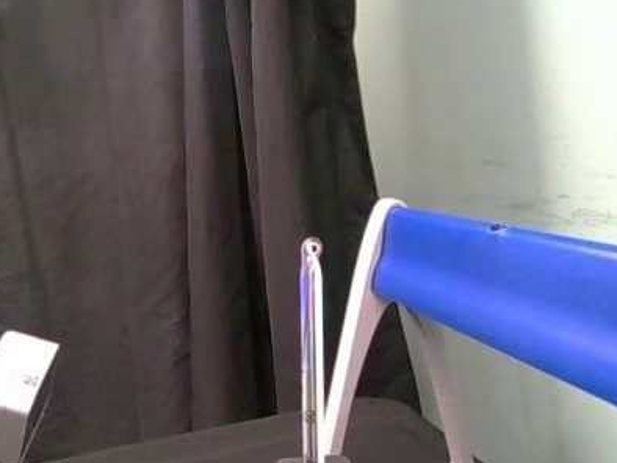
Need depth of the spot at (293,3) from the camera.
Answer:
90.5 cm.
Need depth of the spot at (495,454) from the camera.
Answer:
107.4 cm.
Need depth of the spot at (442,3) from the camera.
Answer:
104.8 cm.
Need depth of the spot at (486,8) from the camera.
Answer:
94.7 cm.
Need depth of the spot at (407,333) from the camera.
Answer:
109.4 cm.
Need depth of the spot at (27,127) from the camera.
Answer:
111.8 cm.
